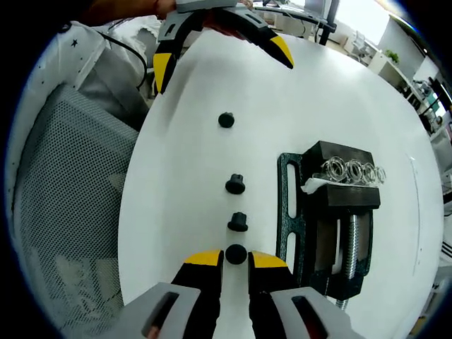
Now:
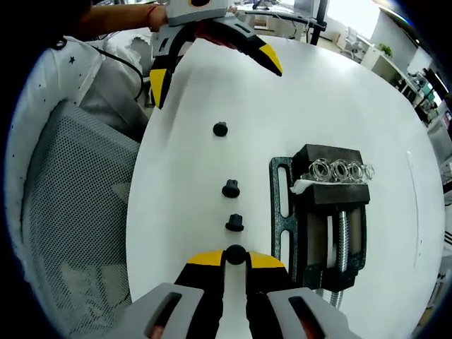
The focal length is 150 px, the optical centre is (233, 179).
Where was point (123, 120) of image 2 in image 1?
[123, 107]
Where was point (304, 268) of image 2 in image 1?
[311, 274]
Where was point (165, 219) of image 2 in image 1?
[161, 214]
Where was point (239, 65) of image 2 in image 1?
[247, 58]
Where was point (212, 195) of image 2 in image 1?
[214, 191]
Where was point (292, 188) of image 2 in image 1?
[303, 187]
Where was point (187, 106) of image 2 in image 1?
[191, 96]
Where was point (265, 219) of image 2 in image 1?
[271, 219]
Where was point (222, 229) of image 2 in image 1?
[223, 228]
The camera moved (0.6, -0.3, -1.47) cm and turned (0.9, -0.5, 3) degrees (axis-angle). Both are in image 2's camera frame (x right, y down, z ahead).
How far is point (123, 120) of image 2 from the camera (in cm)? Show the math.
Same point in image 1: (123, 107)
Lens distortion: too large to triangulate
Estimated depth ≈ 20.7 cm
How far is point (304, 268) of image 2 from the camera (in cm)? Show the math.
Same point in image 1: (311, 274)
Lens distortion: too large to triangulate
Estimated depth ≈ 11.6 cm
